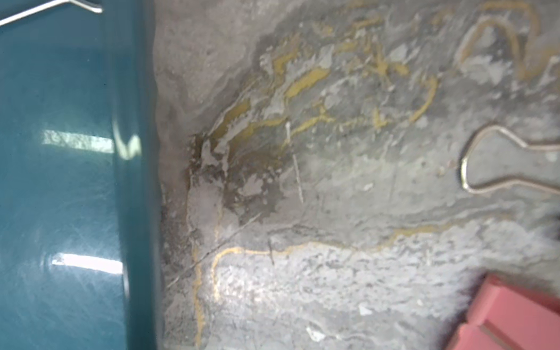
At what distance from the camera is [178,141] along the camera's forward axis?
0.385 feet

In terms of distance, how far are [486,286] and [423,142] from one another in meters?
0.048

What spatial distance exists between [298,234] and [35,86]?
0.333 feet

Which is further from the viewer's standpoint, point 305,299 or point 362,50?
point 305,299

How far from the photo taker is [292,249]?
13.2cm

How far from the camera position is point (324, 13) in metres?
0.113

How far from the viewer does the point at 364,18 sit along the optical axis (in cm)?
11.4

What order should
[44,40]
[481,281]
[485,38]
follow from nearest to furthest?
[44,40]
[485,38]
[481,281]

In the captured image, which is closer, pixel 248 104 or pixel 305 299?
pixel 248 104

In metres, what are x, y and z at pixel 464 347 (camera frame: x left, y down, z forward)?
(-0.058, 0.054, 0.140)

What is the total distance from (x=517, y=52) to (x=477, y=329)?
0.080 meters

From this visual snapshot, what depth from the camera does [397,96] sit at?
12.2cm

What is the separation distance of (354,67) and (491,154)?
48 millimetres

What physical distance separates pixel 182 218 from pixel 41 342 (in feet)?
0.265

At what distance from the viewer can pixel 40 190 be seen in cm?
11.1

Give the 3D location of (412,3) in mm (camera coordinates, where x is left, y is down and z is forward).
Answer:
(-35, -45, 115)

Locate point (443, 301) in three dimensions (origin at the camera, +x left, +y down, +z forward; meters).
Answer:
(-0.053, 0.041, 0.143)

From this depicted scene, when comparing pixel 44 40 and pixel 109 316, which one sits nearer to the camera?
pixel 44 40

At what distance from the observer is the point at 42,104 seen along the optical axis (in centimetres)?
10.4

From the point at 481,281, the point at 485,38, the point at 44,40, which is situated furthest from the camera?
the point at 481,281

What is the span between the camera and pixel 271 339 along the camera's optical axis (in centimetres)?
14.2

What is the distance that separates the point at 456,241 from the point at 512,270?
0.020 meters

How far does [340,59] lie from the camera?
117mm
